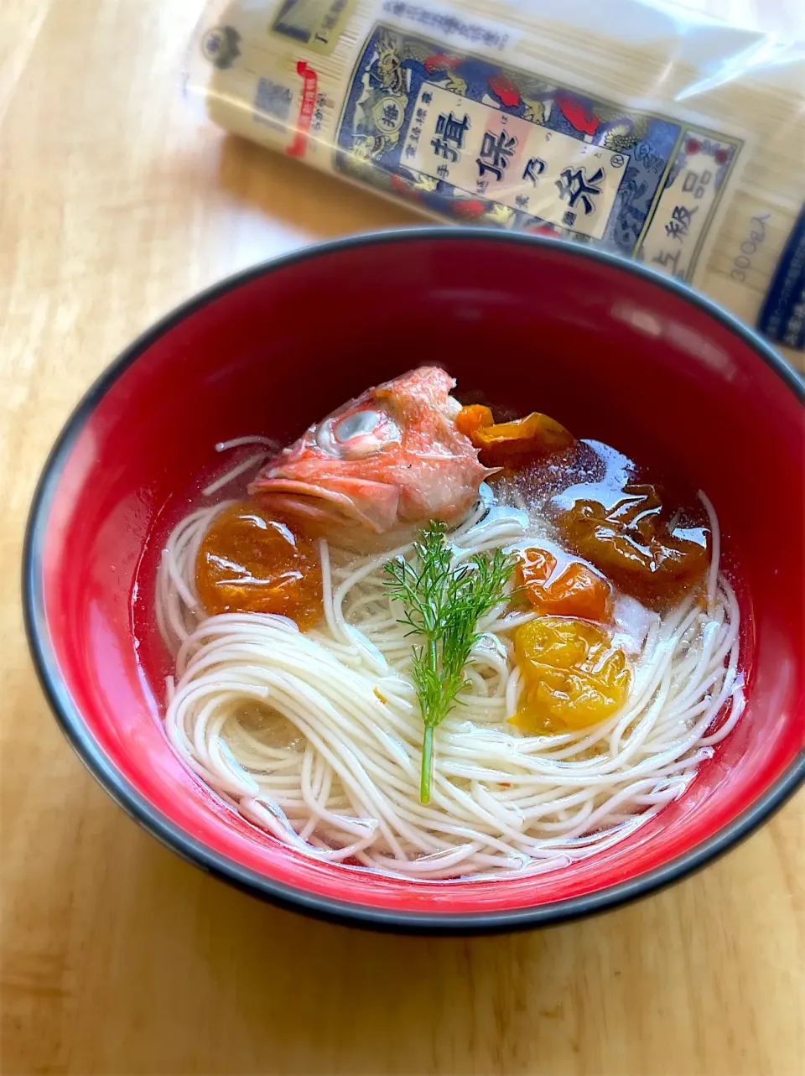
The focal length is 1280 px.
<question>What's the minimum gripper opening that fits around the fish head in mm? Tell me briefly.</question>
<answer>To fit around the fish head, the fingers should spread 39 mm.</answer>
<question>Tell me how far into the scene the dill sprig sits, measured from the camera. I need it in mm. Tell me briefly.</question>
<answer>From the viewpoint of this photo, the dill sprig is 319 mm away.</answer>
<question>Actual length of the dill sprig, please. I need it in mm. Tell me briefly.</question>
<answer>Based on the photo, the length of the dill sprig is estimated at 70 mm.</answer>
